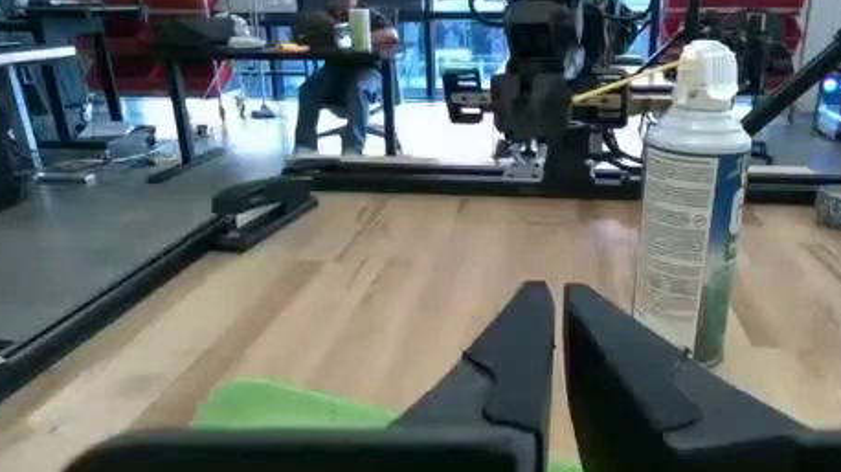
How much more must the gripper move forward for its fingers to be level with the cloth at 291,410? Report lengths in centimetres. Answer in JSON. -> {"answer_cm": 18.1}
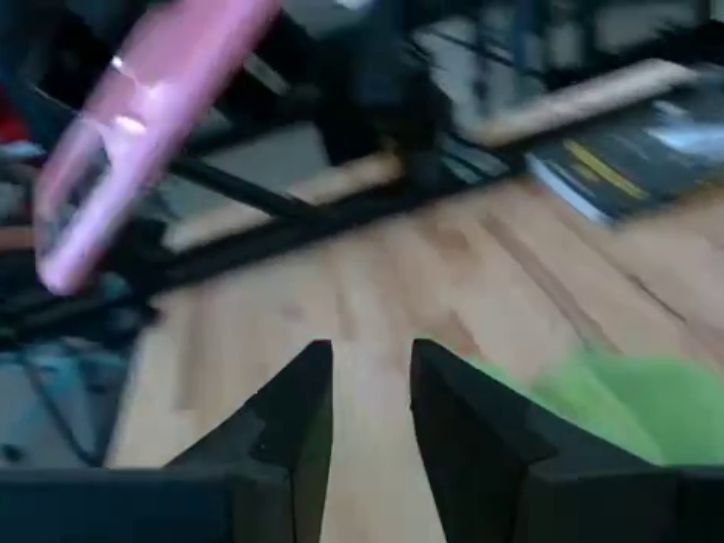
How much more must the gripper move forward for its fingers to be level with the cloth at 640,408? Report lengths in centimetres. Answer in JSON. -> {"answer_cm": 15.9}
